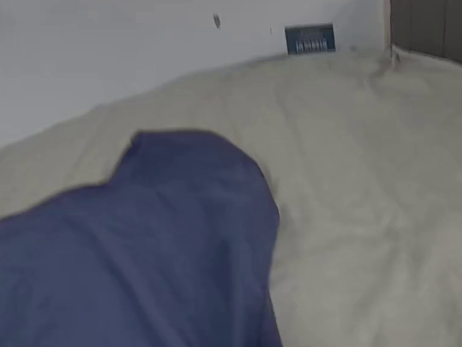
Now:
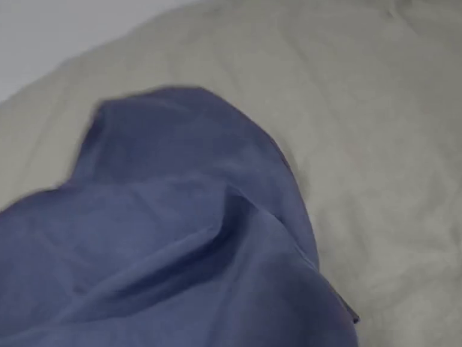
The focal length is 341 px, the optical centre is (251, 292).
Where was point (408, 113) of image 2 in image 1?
[356, 149]
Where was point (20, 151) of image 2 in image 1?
[63, 165]
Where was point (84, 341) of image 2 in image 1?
[114, 269]
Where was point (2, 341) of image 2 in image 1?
[46, 274]
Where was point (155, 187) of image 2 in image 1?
[175, 187]
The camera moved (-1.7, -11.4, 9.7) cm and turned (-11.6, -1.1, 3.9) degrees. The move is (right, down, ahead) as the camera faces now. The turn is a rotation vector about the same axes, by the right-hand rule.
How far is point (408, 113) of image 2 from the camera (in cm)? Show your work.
Match in image 1: (356, 149)
Lens distortion: too large to triangulate
Depth by eye ≈ 28.3 cm
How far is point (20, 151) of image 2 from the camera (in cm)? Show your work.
Match in image 1: (63, 165)
Lens distortion: too large to triangulate
Depth by eye ≈ 42.2 cm
